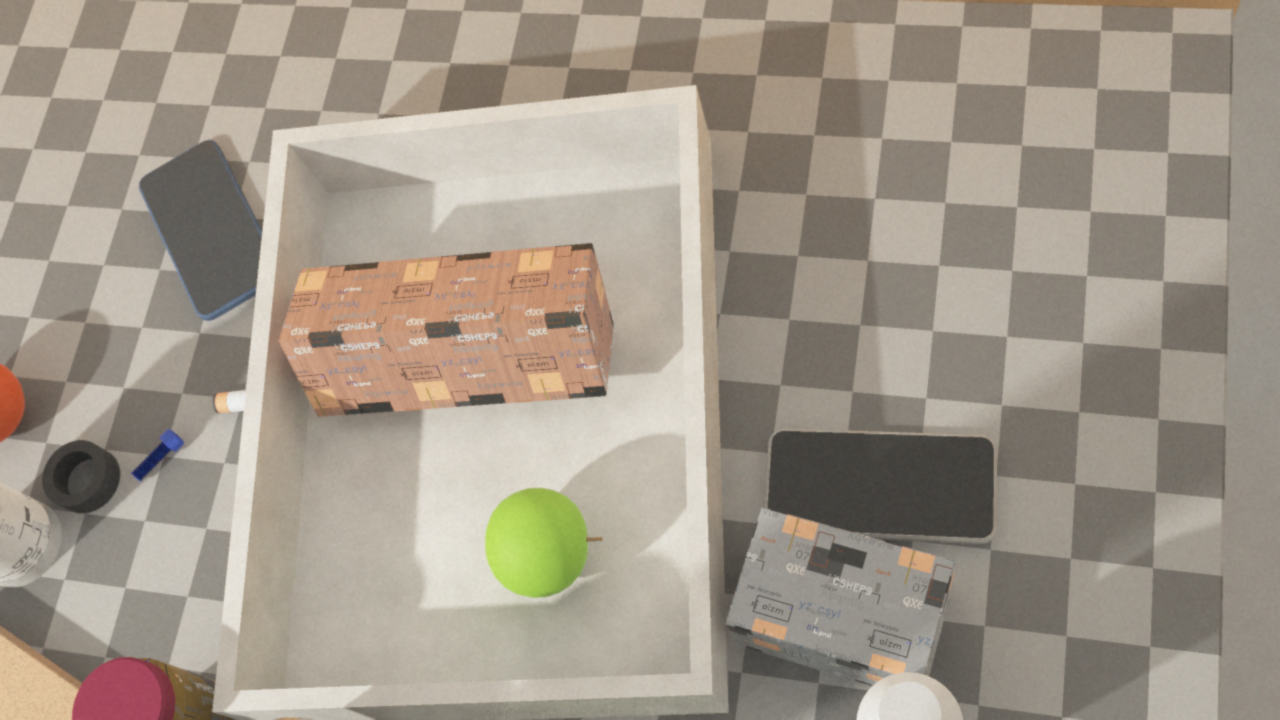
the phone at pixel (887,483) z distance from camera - 87.8 cm
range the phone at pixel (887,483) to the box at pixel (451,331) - 29.0 cm
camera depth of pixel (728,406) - 92.5 cm
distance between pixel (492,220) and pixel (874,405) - 30.6 cm
